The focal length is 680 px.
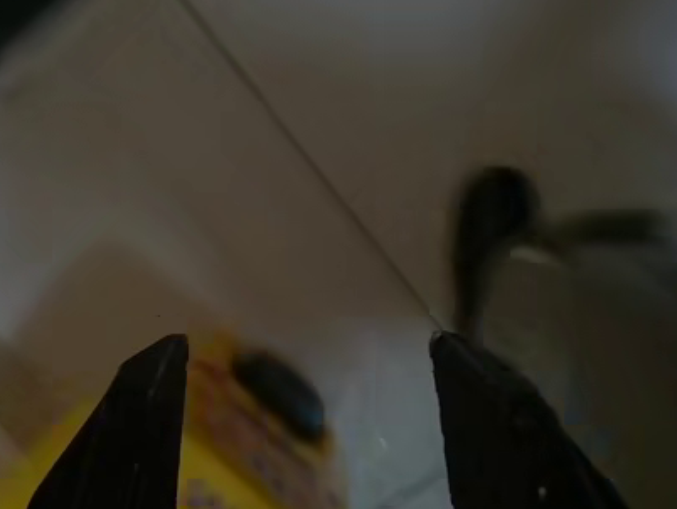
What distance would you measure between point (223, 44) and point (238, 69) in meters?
0.025

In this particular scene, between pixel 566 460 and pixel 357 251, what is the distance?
1.746ft

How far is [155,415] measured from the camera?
0.280 feet

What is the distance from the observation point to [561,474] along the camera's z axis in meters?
0.078

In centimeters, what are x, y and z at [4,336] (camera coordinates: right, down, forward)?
(-29.0, 7.0, 55.5)

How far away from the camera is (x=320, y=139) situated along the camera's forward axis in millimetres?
598

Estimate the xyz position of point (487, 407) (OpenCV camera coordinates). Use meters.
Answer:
(0.020, 0.020, 0.091)

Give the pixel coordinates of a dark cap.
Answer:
(283, 395)

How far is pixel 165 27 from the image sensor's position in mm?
573

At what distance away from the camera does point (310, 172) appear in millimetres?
602

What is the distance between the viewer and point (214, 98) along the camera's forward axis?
1.916 feet

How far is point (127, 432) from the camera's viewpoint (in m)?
0.080

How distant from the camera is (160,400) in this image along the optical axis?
89 mm
